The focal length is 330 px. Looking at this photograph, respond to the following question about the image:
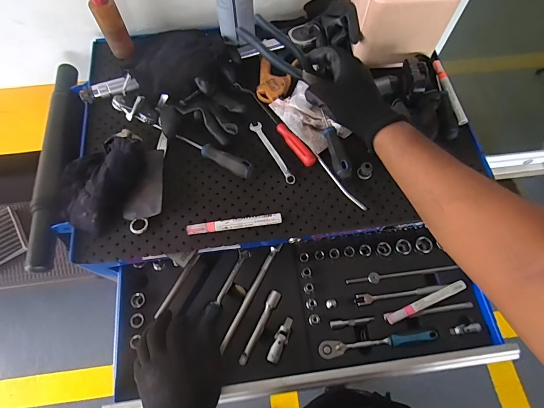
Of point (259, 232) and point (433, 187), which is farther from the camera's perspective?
point (259, 232)

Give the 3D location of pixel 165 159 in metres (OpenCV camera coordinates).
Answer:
(-0.181, -0.075, 0.557)

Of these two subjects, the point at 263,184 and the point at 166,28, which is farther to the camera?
the point at 166,28

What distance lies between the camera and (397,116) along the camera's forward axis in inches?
16.37

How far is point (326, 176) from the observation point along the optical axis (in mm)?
545

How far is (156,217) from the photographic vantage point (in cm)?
51.6

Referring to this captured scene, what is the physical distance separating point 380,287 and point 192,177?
0.366 m

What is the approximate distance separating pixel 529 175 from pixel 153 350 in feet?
6.620

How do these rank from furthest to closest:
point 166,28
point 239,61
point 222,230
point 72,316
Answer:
point 72,316
point 166,28
point 239,61
point 222,230

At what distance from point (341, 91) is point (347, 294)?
32.4 centimetres

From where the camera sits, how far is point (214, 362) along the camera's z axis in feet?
1.507

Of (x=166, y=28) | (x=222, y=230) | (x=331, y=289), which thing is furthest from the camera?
(x=166, y=28)

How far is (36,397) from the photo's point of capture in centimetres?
125.2

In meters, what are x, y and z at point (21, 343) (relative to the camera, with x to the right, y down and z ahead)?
(-1.046, 0.583, 1.376)

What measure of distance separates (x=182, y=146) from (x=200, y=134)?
0.037m

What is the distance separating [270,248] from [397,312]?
0.231 meters

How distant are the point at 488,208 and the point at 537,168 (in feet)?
5.747

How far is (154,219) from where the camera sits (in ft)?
1.692

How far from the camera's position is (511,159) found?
172.8cm

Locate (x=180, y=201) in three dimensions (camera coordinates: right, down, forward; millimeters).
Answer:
(-147, -4, 528)

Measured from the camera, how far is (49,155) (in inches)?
24.22

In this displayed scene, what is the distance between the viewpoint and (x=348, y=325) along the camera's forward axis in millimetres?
530

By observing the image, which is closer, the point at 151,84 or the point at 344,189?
the point at 344,189
